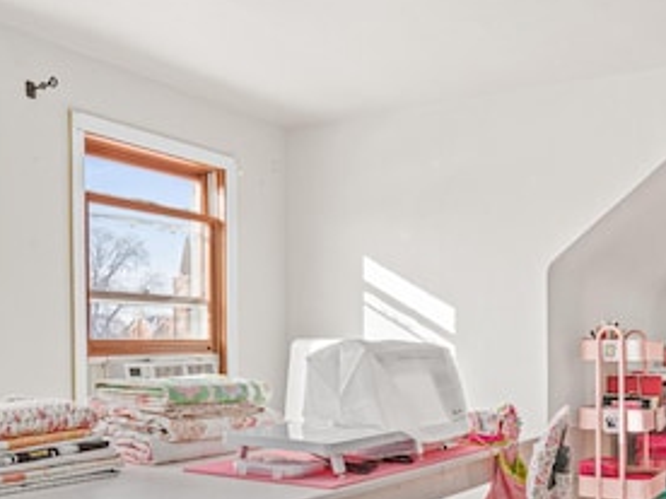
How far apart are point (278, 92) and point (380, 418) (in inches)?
89.1

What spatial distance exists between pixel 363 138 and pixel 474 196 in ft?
2.42

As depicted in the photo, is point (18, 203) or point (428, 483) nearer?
point (428, 483)

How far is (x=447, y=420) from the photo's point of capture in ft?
7.20

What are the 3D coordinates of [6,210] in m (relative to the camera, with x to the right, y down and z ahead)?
(-1.20, -0.12, 3.16)

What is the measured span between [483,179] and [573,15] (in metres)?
1.11

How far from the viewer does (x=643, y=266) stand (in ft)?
15.1

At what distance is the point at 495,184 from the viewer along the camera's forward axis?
12.5 feet

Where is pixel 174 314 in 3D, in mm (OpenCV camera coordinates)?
(-746, 331, 3920)

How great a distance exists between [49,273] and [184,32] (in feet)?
3.53

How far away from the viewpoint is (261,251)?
14.2ft

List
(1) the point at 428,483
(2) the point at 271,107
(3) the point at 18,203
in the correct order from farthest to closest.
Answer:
(2) the point at 271,107, (3) the point at 18,203, (1) the point at 428,483

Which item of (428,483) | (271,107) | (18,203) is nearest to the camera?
(428,483)

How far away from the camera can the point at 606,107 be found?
3.54m

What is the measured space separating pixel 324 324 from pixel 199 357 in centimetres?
74

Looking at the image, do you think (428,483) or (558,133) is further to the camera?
(558,133)

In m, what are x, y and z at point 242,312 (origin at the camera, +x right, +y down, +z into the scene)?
(-0.45, 0.34, 4.14)

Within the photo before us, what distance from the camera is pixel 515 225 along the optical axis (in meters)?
3.74

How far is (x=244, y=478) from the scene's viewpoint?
1.85m

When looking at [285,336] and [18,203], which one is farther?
[285,336]

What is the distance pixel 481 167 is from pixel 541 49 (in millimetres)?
772

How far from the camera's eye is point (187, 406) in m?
2.21

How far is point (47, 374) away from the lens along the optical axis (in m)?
3.21
